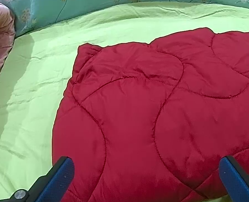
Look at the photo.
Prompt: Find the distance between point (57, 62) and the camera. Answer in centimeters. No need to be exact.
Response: 46 cm

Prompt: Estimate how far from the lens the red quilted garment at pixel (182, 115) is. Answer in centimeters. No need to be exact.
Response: 20 cm

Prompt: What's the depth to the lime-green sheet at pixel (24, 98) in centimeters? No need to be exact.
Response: 40 cm

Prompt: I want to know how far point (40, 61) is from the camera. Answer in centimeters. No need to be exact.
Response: 49 cm

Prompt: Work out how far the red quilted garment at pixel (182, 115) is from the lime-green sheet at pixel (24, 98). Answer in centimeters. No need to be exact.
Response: 39 cm

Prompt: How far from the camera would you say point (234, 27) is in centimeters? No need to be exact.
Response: 47 cm

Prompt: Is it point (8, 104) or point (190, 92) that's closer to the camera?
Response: Point (190, 92)

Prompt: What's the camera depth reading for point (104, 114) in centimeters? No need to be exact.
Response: 22 cm

